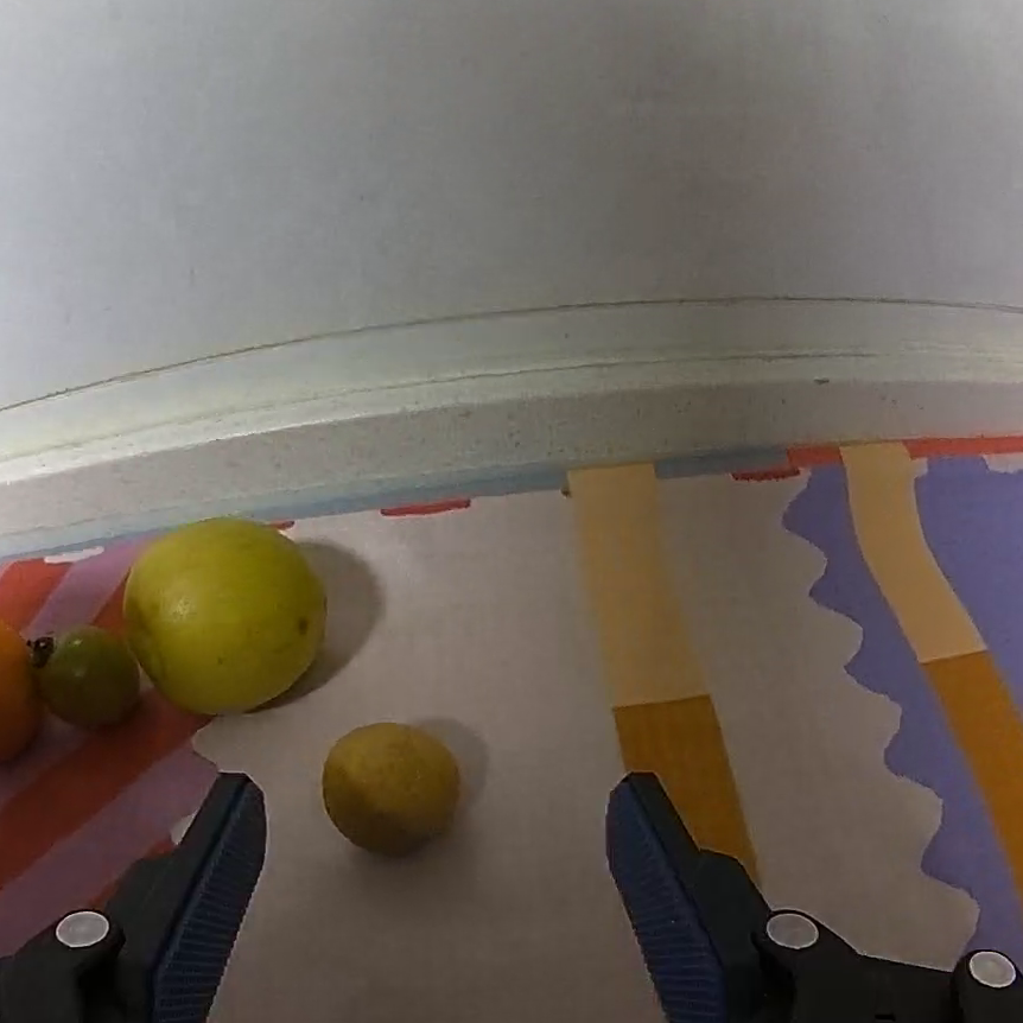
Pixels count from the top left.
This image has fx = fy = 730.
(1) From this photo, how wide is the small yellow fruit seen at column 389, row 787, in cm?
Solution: About 2.9 cm.
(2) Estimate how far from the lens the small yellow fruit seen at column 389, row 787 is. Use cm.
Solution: About 14.1 cm.
